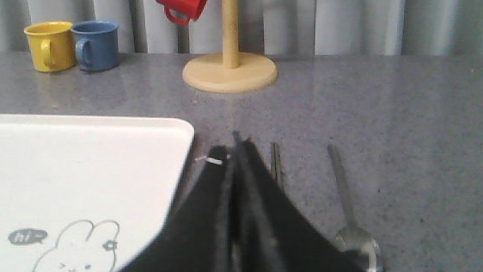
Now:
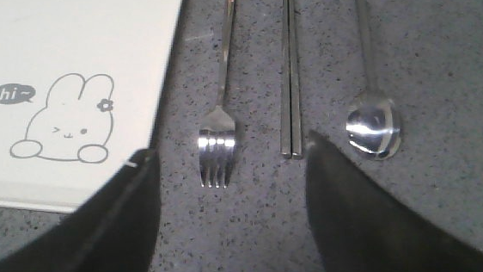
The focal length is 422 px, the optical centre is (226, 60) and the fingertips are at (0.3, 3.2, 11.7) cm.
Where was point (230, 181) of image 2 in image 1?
out of view
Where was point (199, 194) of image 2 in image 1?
out of view
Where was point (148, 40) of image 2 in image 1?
[153, 194]
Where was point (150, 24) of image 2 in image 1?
[156, 182]
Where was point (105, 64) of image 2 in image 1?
[113, 213]
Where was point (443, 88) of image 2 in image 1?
[417, 231]
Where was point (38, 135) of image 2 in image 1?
[45, 270]
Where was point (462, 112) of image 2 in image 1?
[437, 250]
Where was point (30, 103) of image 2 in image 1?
[41, 244]
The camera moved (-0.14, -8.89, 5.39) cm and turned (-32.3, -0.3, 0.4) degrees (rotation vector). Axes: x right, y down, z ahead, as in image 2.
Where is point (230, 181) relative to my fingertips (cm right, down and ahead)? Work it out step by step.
Same point in image 1: out of view, so can't triangulate
Estimated depth ≈ 27.3 cm
Right of the camera = (x − centre x) × depth / focal length = (230 − 226) × 27.3 / 422 = 0.3 cm
Down from the camera = (y − centre y) × depth / focal length = (181 − 60) × 27.3 / 422 = 7.8 cm
From the fingertips = (right, down, depth) − fingertips = (0.3, 7.8, 27.3) − (0.3, 3.2, 11.7) = (0.0, 4.6, 15.6) cm
Is that point where the fingertips would close? no
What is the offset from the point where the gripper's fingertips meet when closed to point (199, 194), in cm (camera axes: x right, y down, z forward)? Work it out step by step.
Same point in image 1: out of view, so can't triangulate
Estimated depth ≈ 26.9 cm
Right of the camera = (x − centre x) × depth / focal length = (199 − 226) × 26.9 / 422 = -1.7 cm
Down from the camera = (y − centre y) × depth / focal length = (194 − 60) × 26.9 / 422 = 8.5 cm
From the fingertips = (right, down, depth) − fingertips = (-1.7, 8.5, 26.9) − (0.3, 3.2, 11.7) = (-2.0, 5.3, 15.2) cm
Is that point where the fingertips would close? no
